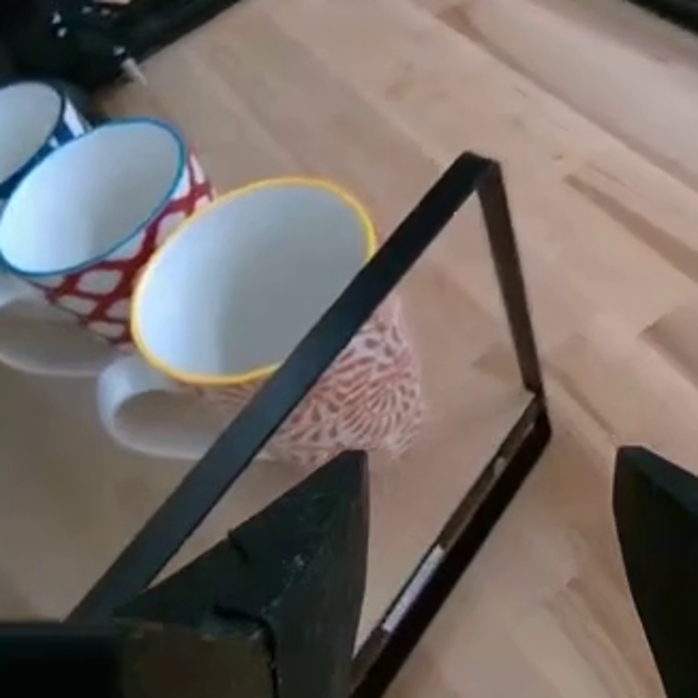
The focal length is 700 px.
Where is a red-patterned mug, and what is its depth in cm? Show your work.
Location: (116, 187)
Endpoints: (13, 367), (154, 120)
Apparent size = sqrt((154 - 13)**2 + (367 - 120)**2) = 284 px
Physical size ~ 11.7 cm
Distance from the camera = focal length * physical size / apparent size = 700 * 11.7 / 284 = 28.8 cm
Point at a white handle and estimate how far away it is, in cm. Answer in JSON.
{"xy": [31, 335], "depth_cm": 28.2}
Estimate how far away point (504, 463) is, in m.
0.308
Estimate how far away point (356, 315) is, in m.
0.169
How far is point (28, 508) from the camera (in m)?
0.334
